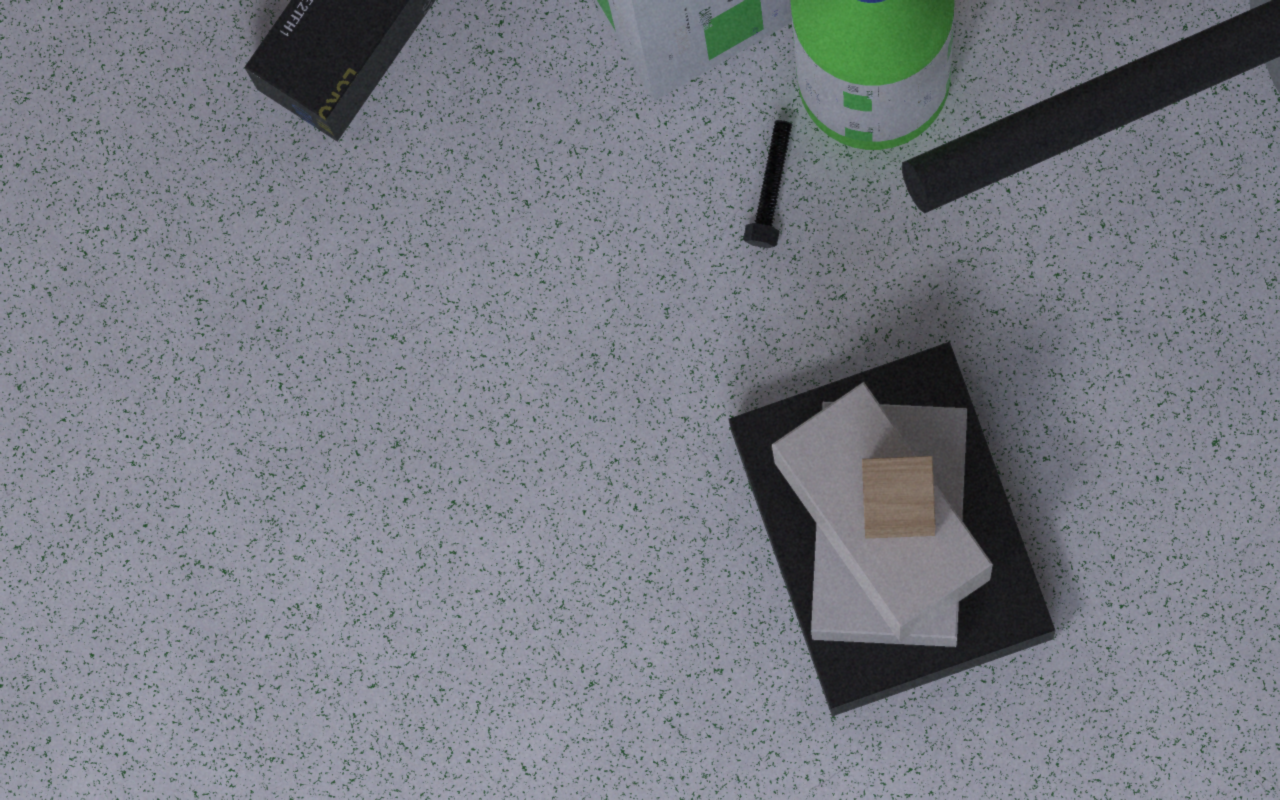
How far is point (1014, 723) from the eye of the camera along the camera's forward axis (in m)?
1.712

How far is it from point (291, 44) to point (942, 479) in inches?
12.87

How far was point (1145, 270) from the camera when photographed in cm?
174.3

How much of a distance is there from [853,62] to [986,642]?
0.791 feet

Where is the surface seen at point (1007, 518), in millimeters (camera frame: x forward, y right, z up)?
(1696, 148, -48)

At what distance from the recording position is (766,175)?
175.1 centimetres

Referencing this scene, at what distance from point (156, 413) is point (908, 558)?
338 mm

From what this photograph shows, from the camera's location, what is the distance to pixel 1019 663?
171.6 centimetres

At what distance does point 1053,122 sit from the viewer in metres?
1.618

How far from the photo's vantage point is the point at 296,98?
173.8 centimetres

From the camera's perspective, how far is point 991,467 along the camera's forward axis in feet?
5.578

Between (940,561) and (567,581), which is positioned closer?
(940,561)

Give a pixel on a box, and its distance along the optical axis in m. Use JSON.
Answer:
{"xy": [836, 505], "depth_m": 1.627}

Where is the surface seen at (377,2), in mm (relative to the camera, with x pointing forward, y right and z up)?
(1743, -109, 165)

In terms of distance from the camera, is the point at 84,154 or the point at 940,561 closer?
the point at 940,561

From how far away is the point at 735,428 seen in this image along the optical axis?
5.608 feet

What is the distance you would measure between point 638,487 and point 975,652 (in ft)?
0.521
